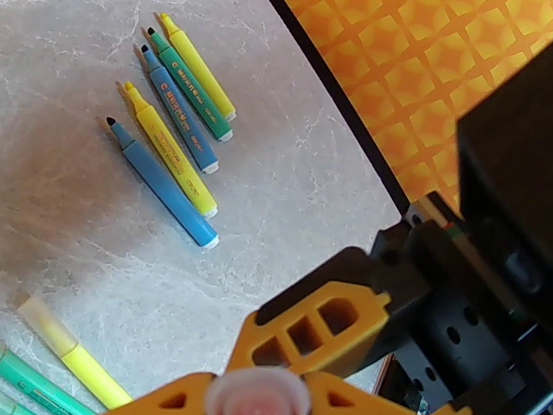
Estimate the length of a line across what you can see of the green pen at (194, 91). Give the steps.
Physical span ~ 12.3 cm
Opposite edges: (150, 28), (227, 139)
Span in pixels = sqrt((227 - 150)**2 + (139 - 28)**2) = 135 px
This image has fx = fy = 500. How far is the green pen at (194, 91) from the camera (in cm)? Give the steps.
Distance = focal length * physical span / span in pixels = 500 * 12.3 / 135 = 45.6 cm
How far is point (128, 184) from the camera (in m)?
0.349
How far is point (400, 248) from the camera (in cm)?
15.7
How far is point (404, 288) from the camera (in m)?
0.144
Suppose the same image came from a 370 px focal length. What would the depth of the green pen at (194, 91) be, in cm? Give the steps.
Distance = focal length * physical span / span in pixels = 370 * 12.3 / 135 = 33.7 cm
